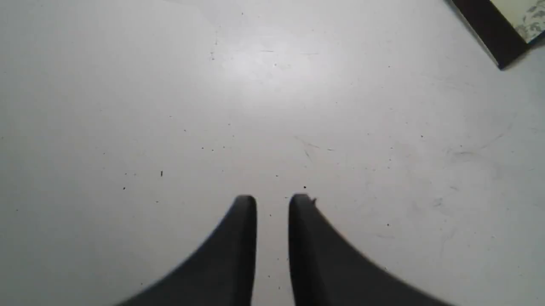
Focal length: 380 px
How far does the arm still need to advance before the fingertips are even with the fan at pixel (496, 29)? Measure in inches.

approximately 9.0 in

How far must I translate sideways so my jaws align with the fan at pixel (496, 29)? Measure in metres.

right: 0.193 m

